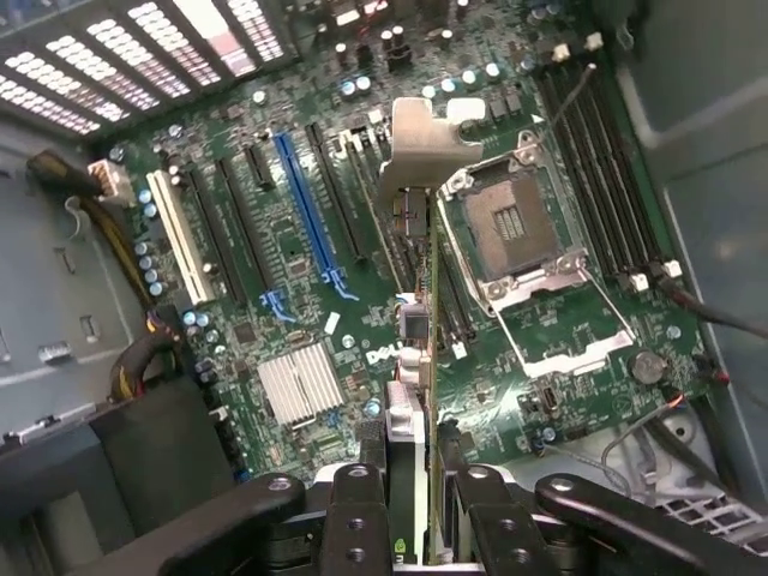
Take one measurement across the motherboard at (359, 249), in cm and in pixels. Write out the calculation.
Physical span: about 30.8 cm
Endpoints: (176, 306), (643, 162)
Span in the image = sqrt((643 - 176)^2 + (306 - 162)^2) = 489 px
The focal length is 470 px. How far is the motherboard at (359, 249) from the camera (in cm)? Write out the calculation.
Distance from the camera = focal length * physical span / span in the image = 470 * 30.8 / 489 = 29.6 cm
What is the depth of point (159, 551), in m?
0.076
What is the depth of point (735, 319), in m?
0.236
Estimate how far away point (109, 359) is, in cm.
25.4
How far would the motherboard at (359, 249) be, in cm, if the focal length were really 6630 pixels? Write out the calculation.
Distance from the camera = focal length * physical span / span in the image = 6630 * 30.8 / 489 = 417.6 cm
